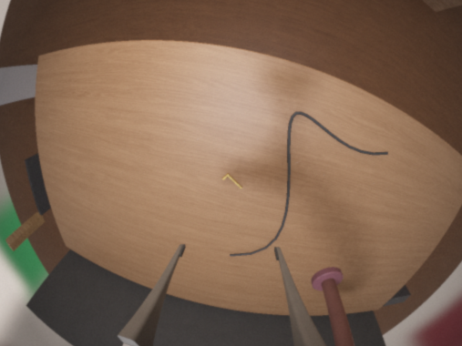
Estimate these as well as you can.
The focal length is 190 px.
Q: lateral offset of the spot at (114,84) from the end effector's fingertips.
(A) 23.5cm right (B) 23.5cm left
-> (B) 23.5cm left
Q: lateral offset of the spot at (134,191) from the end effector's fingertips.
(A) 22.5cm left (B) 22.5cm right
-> (A) 22.5cm left
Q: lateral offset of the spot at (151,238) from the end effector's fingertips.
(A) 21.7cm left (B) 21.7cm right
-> (A) 21.7cm left
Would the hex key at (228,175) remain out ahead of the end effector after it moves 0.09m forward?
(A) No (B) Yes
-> (B) Yes
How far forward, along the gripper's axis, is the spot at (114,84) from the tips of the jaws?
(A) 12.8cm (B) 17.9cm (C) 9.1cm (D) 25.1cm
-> (B) 17.9cm
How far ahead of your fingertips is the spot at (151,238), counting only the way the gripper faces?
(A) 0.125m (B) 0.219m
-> (B) 0.219m
